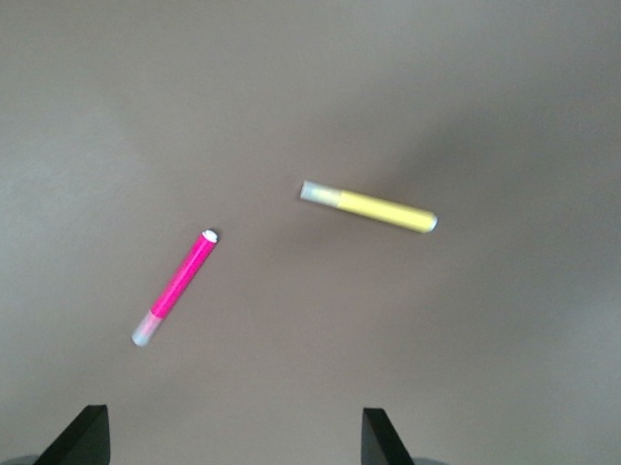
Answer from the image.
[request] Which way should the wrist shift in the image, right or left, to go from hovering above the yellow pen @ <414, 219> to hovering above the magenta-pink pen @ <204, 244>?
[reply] Left.
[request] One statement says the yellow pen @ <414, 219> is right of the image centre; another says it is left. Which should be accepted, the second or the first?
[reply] The first.
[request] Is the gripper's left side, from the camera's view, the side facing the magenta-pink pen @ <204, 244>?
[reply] Yes.
